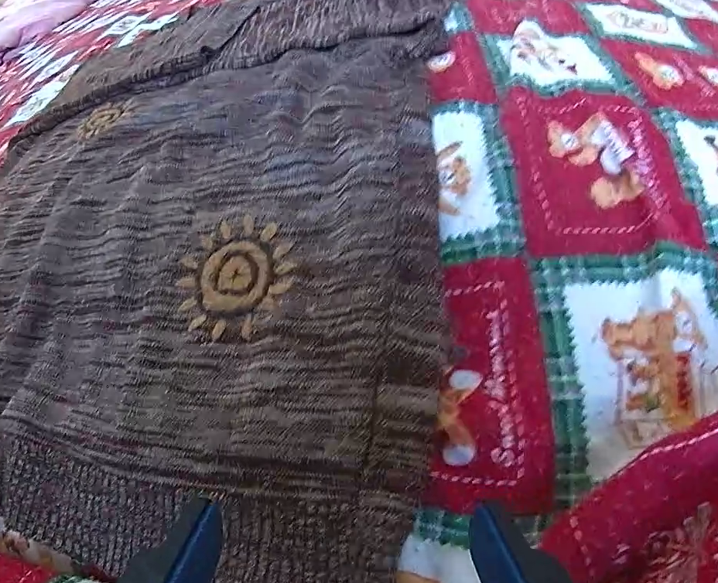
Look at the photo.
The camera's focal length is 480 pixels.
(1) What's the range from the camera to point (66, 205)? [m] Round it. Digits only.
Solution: 0.25
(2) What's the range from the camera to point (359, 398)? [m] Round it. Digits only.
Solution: 0.16
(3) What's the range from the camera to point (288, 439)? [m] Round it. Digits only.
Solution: 0.16
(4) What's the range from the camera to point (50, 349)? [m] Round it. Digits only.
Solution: 0.20
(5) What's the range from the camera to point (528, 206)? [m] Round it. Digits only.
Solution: 0.19
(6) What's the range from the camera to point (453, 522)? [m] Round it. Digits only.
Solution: 0.14
